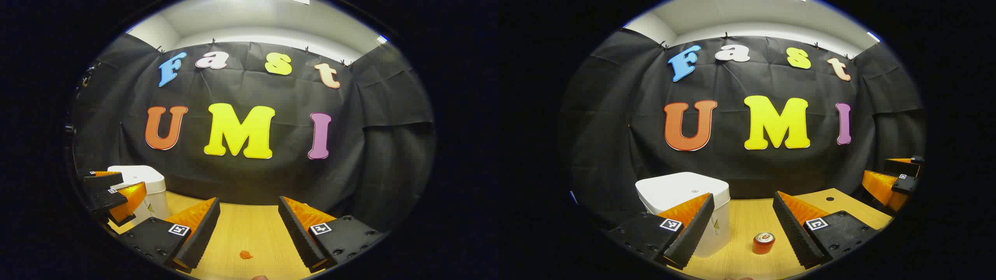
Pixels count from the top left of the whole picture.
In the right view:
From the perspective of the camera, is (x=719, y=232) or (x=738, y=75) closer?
(x=719, y=232)

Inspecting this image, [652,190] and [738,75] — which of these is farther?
[738,75]

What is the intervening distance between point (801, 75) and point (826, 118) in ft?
1.117

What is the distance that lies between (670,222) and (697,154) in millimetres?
536

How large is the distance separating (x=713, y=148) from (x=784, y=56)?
79.9 centimetres

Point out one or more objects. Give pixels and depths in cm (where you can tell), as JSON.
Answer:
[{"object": "pop can", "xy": [763, 242]}, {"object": "white garbage bin", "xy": [685, 194], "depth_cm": 19.3}, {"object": "wooden desktop", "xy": [747, 217], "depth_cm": 45.2}]

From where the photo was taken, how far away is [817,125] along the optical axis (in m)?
0.597

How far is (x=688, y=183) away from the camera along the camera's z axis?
0.255m

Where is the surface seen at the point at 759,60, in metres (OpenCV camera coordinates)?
(0.079, -0.572, 0.606)

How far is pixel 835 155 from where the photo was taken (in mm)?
594

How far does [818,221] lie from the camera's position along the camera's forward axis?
0.204 ft

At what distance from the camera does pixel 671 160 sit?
0.553 meters

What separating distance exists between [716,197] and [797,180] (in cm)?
50.6

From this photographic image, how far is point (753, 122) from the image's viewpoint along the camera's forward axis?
57.9 cm

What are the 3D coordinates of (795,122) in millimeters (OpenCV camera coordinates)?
(250, -116, 589)

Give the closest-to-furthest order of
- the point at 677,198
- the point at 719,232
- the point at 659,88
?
the point at 677,198 → the point at 719,232 → the point at 659,88

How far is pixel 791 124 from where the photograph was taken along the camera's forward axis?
1.926 ft

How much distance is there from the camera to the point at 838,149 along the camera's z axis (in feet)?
1.942
